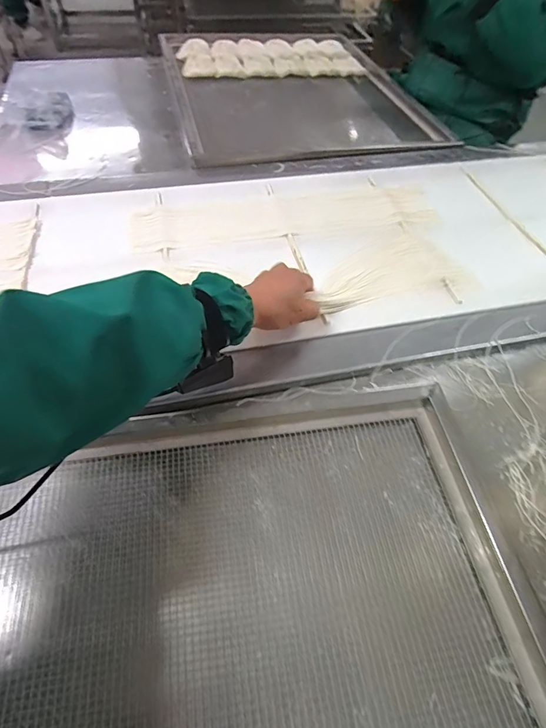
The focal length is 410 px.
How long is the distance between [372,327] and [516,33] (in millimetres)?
814

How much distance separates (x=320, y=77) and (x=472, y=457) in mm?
1178

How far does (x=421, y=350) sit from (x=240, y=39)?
128.1 centimetres

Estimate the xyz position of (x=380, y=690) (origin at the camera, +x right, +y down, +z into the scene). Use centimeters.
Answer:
(9.0, 27.4, 34.4)

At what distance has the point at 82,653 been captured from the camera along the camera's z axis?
35.2 centimetres

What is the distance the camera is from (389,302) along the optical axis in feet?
1.94

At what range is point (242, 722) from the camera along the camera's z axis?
32.4cm

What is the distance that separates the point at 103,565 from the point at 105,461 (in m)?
0.11

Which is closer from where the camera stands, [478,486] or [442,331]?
[478,486]

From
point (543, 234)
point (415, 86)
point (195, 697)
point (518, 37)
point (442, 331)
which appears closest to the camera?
point (195, 697)

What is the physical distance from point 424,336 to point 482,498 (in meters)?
0.22

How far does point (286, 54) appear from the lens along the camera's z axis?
1237mm

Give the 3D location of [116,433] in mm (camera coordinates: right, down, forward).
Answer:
(-174, 77, 457)

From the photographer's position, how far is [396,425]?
19.35 inches

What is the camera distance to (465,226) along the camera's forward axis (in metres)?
0.70

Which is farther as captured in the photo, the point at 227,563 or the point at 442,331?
the point at 442,331

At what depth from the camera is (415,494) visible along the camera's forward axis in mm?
448

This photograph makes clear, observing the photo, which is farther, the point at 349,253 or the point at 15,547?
the point at 349,253

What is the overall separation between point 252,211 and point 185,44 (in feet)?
3.08

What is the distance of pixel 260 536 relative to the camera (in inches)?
16.45

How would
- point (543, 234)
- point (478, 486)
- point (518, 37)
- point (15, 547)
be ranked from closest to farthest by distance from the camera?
point (15, 547)
point (478, 486)
point (543, 234)
point (518, 37)

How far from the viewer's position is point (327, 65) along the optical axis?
3.923 feet

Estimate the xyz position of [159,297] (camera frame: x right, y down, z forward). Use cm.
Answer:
(-10.0, -5.8, 36.1)
